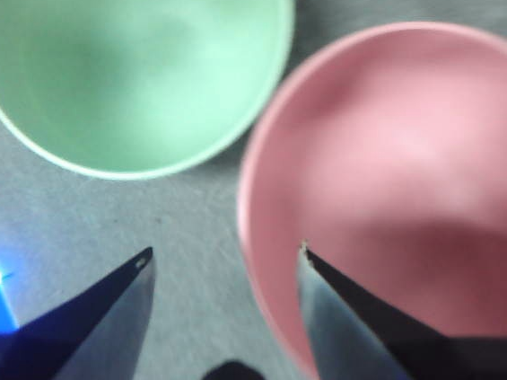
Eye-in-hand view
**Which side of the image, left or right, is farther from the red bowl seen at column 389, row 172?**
left

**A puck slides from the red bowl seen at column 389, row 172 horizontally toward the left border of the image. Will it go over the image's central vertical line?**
yes

